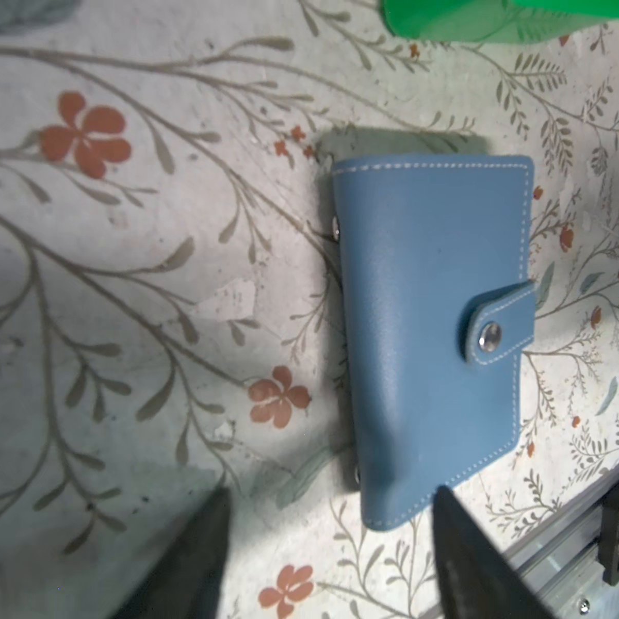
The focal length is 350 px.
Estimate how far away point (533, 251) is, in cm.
15.5
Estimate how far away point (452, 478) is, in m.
0.124
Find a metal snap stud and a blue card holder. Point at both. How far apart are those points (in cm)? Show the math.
Metal snap stud: pixel (489, 340), depth ≈ 11.4 cm
Blue card holder: pixel (434, 215), depth ≈ 9.8 cm
Gap in the image plane ≈ 4.1 cm
Depth gap = 11.4 - 9.8 = 1.6 cm
Distance = sqrt(gap in the image plane^2 + depth gap^2) = sqrt(4.1^2 + 1.6^2) = 4.4 cm
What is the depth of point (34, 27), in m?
0.065
